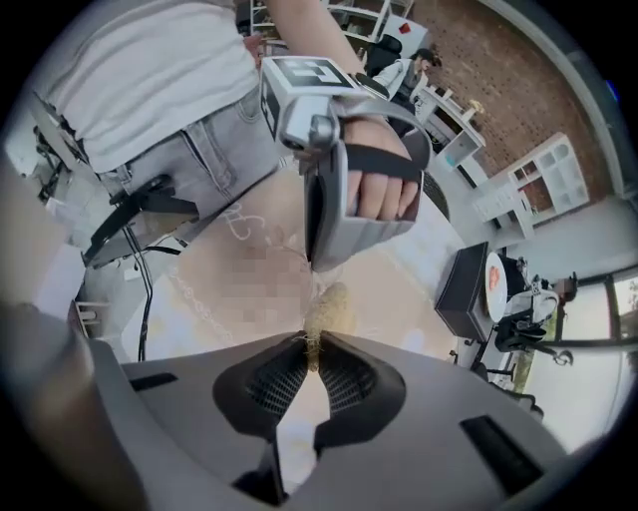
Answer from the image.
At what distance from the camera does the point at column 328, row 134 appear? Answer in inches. 3.0 in
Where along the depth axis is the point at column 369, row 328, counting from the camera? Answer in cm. 25.3 cm
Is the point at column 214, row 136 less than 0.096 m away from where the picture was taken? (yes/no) no
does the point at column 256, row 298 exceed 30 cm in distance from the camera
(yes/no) no
